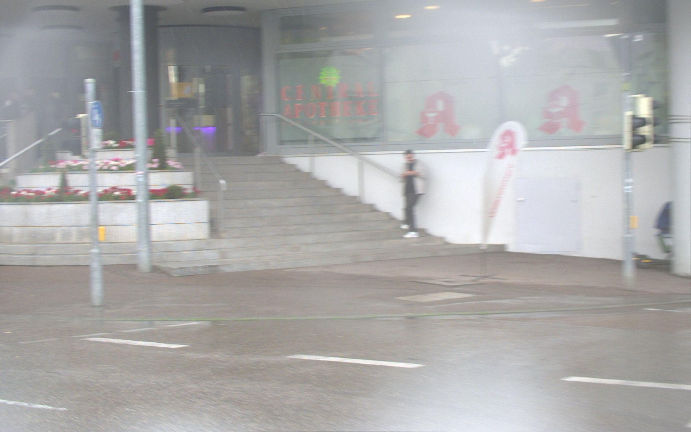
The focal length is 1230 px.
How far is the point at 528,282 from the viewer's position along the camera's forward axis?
2066 cm

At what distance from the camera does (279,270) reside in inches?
855

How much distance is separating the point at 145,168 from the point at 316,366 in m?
12.7

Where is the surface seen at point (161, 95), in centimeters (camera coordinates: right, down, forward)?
(-372, -235, 2523)

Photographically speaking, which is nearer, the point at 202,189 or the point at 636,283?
the point at 636,283

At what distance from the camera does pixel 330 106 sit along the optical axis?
25887mm

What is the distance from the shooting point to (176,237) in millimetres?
22407

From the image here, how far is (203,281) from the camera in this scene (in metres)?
20.4

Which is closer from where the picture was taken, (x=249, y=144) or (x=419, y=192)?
(x=419, y=192)

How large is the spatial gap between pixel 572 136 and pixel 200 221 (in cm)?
747

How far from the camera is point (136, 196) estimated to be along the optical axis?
22.6 meters

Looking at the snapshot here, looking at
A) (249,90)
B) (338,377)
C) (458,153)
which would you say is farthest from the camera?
(249,90)

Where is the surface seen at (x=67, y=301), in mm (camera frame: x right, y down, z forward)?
(-4117, 1332, 18394)

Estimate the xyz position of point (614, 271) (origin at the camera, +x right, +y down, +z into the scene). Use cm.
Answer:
(493, 108, 2244)

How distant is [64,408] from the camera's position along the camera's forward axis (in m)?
9.34

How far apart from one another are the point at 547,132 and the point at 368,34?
5539mm

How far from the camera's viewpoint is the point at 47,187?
2376cm

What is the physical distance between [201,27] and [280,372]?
59.3 ft

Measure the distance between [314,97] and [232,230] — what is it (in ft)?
14.2

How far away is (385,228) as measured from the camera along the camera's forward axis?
2454cm

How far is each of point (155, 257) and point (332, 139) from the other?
5.88 meters

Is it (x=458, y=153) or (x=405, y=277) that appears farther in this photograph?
(x=458, y=153)

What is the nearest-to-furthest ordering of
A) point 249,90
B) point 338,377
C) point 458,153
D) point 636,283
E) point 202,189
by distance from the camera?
point 338,377, point 636,283, point 202,189, point 458,153, point 249,90
